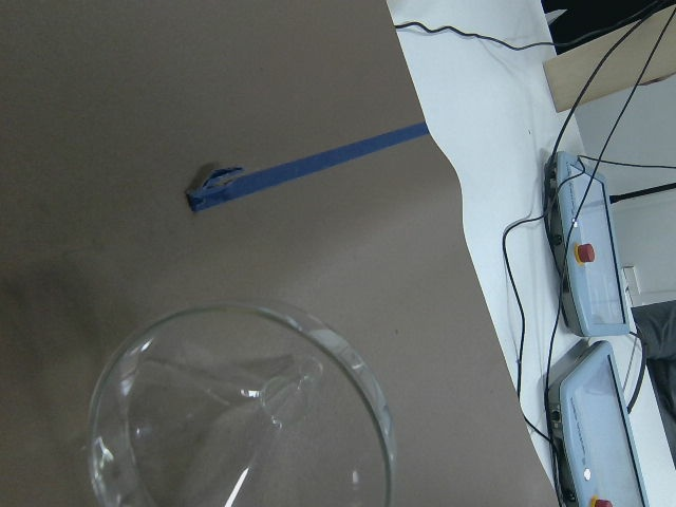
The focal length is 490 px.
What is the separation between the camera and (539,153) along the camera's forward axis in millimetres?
802

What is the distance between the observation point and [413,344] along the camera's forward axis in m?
0.33

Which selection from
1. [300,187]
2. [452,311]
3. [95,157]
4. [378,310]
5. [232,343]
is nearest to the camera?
[95,157]

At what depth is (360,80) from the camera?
1.114ft

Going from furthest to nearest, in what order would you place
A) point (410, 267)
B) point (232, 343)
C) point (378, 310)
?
point (410, 267) → point (378, 310) → point (232, 343)

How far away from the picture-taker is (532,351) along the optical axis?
0.68 meters

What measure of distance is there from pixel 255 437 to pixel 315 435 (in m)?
0.04

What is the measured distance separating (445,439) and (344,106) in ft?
0.78

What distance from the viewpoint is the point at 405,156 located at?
14.19 inches

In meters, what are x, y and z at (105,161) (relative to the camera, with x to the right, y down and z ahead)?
(-0.100, -0.041, 0.210)

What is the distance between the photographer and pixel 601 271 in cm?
83.5

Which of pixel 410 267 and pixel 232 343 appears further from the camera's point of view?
pixel 410 267

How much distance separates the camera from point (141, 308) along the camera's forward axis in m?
0.21

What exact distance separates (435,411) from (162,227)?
0.22 meters

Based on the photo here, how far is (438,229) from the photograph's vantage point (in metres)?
0.38

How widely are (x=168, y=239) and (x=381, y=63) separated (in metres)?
0.22

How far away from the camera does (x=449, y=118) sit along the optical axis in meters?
0.62

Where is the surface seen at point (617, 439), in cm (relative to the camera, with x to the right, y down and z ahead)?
(44.0, 29.0, 77.1)

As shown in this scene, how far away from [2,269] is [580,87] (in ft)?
2.99

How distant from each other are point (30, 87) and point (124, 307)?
3.76 inches

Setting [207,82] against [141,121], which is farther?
[207,82]

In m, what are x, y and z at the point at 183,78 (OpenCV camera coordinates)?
(-0.077, -0.088, 0.243)

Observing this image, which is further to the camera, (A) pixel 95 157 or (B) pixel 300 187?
(B) pixel 300 187
